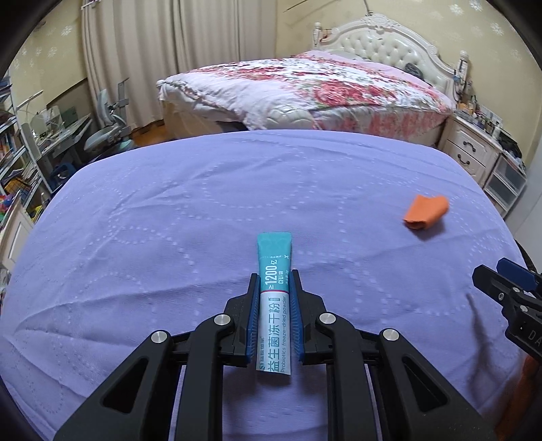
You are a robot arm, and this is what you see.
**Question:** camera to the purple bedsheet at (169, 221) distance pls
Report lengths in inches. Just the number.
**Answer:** 6.6

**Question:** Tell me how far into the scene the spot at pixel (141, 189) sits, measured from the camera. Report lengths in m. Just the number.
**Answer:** 0.203

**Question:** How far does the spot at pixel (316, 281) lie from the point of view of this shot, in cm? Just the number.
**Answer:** 13.1

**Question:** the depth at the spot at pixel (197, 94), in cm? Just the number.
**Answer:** 59.3

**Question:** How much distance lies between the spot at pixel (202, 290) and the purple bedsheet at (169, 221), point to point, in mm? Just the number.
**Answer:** 78

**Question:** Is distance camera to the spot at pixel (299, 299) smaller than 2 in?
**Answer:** No.

